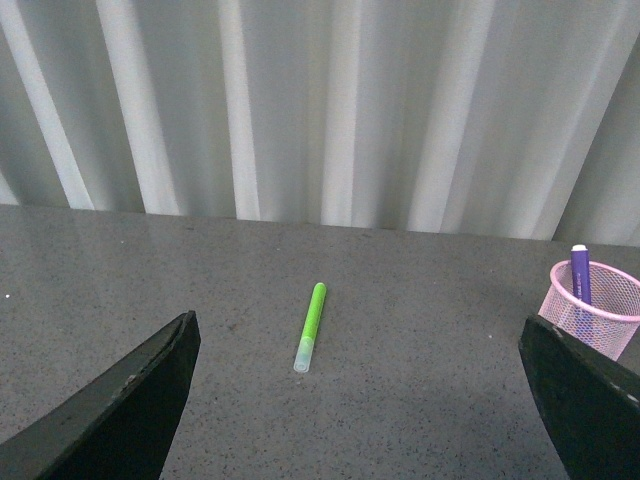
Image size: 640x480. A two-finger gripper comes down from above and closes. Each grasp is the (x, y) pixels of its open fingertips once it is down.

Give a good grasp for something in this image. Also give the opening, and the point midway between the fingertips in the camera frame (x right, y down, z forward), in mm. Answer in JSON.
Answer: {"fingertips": [[296, 323], [327, 327]], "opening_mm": 36, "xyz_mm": [-9, 92, 463]}

